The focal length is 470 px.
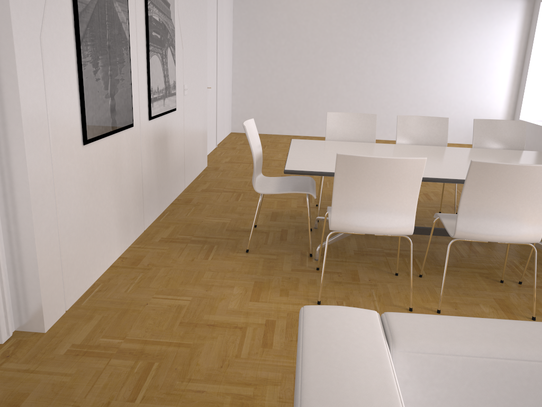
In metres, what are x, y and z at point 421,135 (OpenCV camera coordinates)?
(1.42, -0.55, 4.41)

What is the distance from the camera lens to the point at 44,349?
2280 mm

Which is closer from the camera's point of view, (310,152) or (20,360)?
(20,360)

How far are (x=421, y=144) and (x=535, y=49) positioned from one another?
512 centimetres

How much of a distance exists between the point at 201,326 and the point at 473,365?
180 centimetres

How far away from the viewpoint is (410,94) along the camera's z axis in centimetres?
857

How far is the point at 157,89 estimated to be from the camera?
3924mm

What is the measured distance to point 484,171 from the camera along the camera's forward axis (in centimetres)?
246

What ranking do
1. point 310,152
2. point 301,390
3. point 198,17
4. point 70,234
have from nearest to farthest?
1. point 301,390
2. point 70,234
3. point 310,152
4. point 198,17

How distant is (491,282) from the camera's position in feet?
10.4

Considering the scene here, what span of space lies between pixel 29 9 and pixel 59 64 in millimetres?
324

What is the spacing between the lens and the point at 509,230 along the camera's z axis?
259 cm

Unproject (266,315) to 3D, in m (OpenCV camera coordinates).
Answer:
(-0.03, 0.69, 2.66)

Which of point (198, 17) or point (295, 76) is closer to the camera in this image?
point (198, 17)

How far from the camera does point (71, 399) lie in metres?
1.96

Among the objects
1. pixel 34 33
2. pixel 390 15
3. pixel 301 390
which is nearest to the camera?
pixel 301 390

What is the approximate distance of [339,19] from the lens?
8.31 m

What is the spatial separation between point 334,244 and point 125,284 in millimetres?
1622

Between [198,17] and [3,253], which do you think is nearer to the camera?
[3,253]

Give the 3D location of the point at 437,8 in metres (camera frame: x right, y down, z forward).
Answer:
(2.89, -3.20, 8.14)

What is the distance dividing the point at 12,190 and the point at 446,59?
310 inches

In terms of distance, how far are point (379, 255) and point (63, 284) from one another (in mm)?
2188

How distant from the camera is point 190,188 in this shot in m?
5.11
